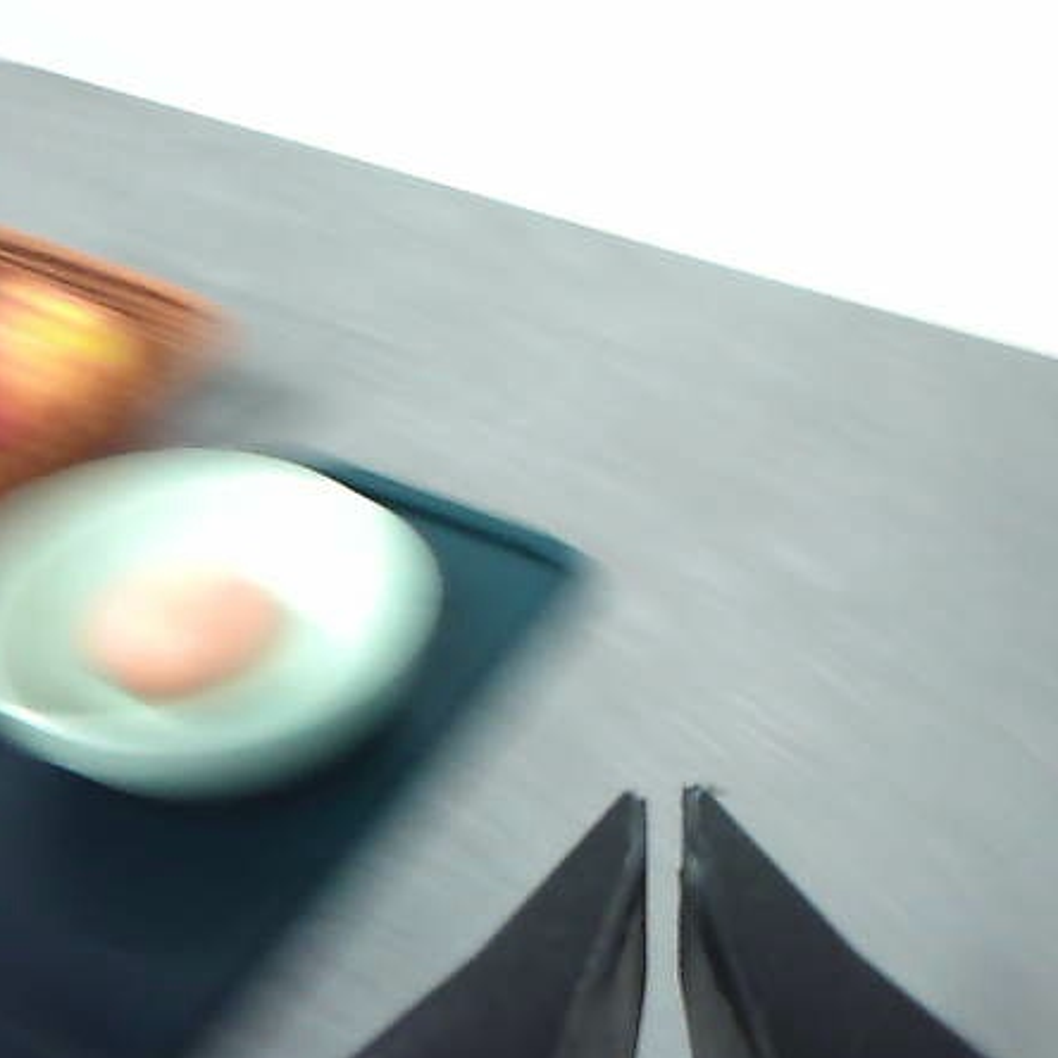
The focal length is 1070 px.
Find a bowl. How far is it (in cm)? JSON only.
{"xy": [334, 599], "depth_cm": 36.5}
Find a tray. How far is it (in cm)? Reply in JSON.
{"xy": [96, 956], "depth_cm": 30.2}
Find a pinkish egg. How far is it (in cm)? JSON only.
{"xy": [179, 635], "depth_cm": 37.6}
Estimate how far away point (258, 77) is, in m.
0.756
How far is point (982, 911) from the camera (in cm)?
35.1
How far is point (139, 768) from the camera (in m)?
0.318
